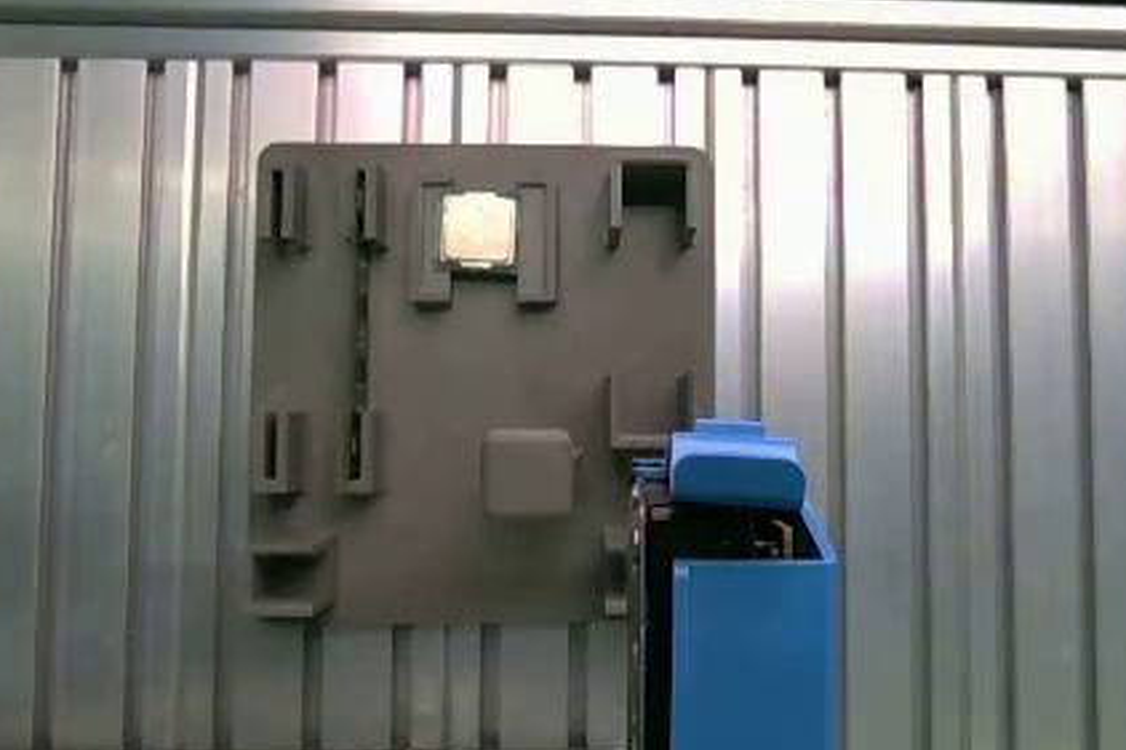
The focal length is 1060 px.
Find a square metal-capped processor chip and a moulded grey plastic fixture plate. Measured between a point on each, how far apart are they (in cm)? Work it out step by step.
Square metal-capped processor chip: at (478, 220), depth ≈ 46.7 cm
Moulded grey plastic fixture plate: at (425, 380), depth ≈ 47.3 cm
Offset across the image ≈ 7.5 cm
Depth offset = 47.3 − 46.7 = 0.6 cm
Distance = √(offset across the image² + depth offset²) = √(7.5² + 0.6²) = 7.5 cm
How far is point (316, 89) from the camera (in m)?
0.486
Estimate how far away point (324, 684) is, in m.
0.469
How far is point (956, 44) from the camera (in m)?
0.511
